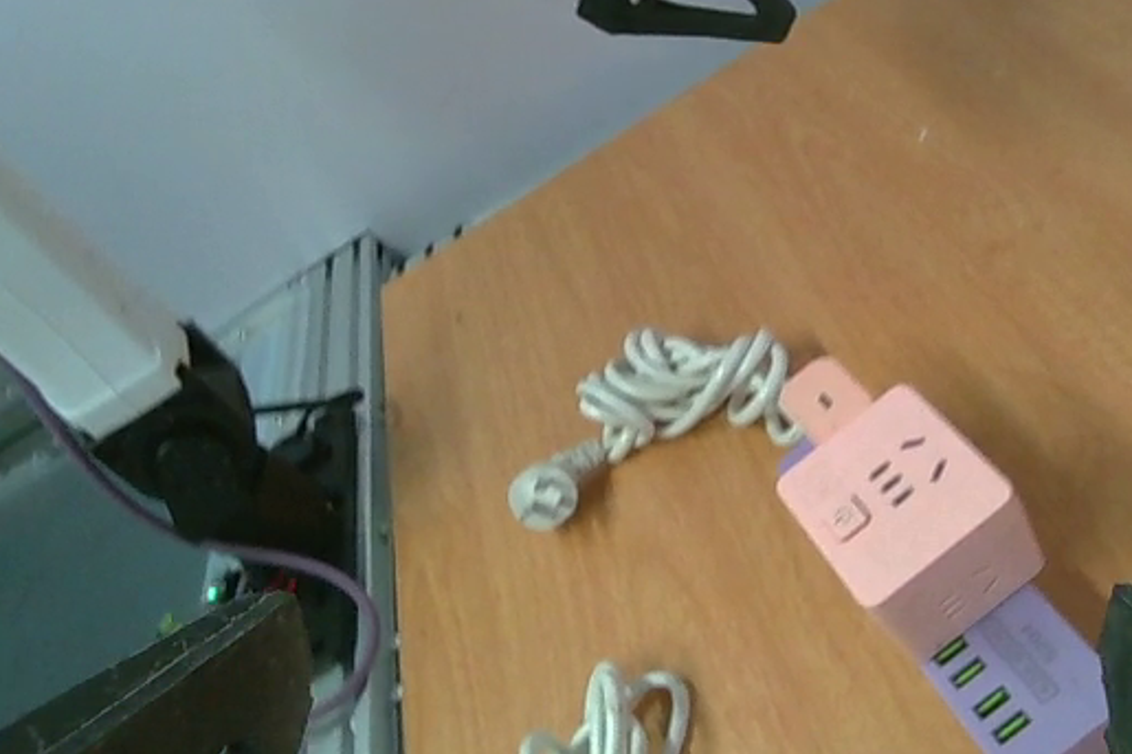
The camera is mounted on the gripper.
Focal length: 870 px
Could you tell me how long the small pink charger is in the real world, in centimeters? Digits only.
11.1
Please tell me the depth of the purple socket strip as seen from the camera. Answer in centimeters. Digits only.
28.3
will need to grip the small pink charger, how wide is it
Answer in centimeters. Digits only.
5.8
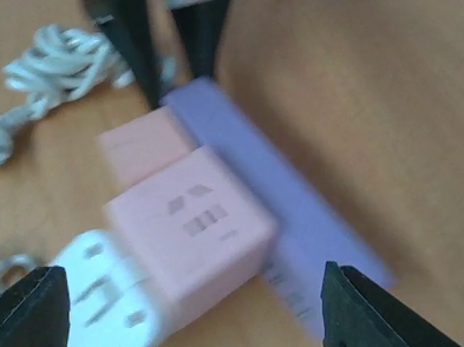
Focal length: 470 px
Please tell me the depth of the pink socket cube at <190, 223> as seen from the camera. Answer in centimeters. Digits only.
20.6
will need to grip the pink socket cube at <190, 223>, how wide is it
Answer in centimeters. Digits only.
5.9
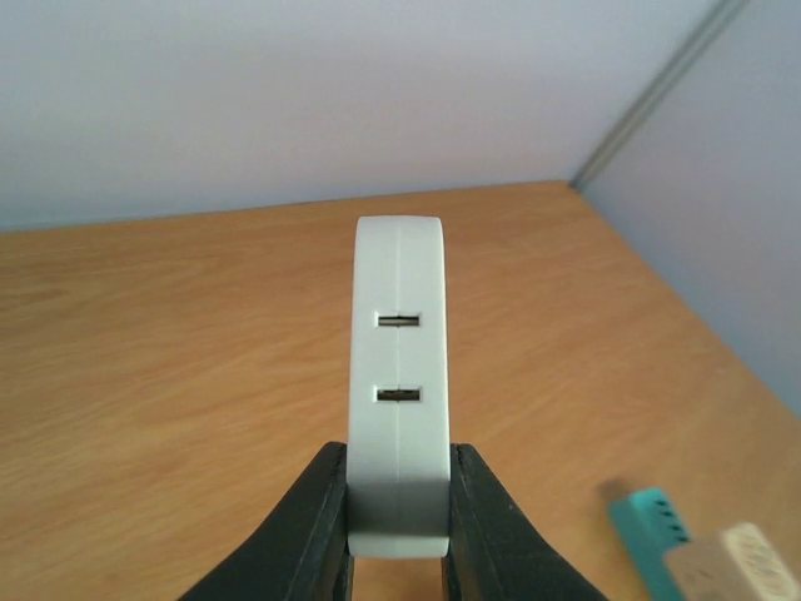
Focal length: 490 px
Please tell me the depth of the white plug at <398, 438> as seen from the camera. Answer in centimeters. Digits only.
7.9
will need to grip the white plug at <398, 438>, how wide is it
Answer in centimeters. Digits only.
1.6
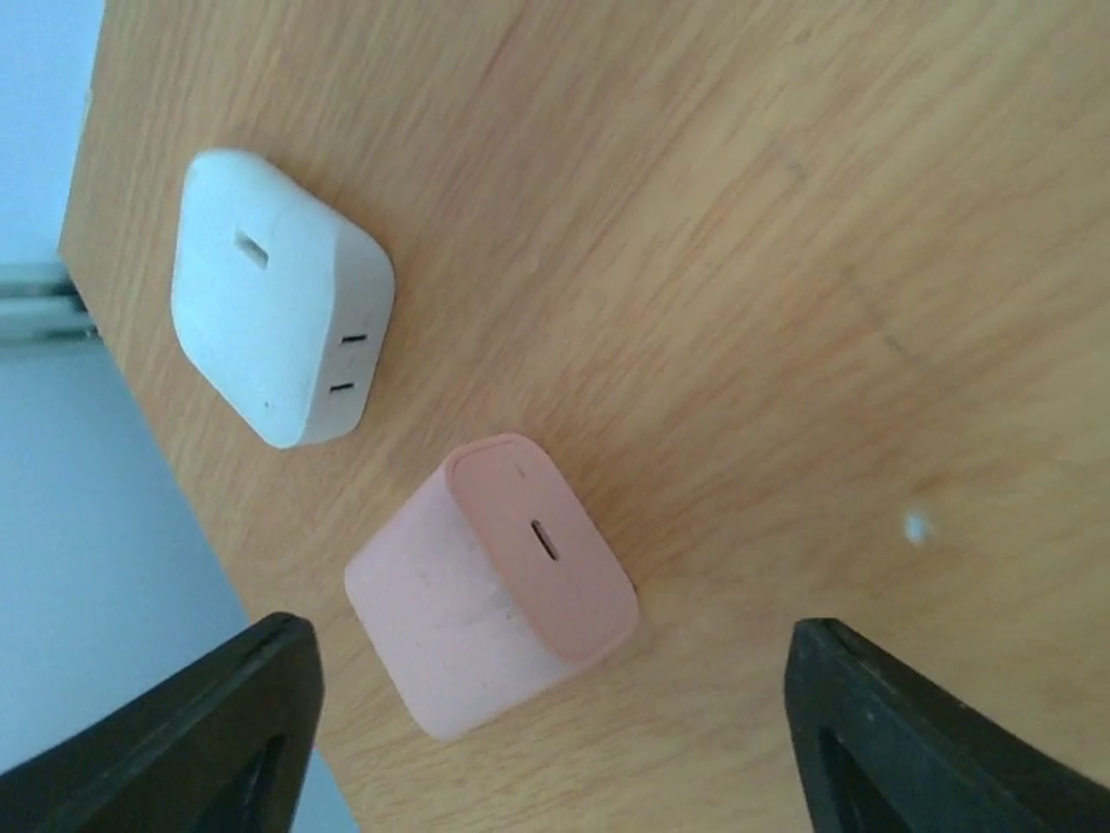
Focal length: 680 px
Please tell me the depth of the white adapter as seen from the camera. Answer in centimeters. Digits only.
14.8
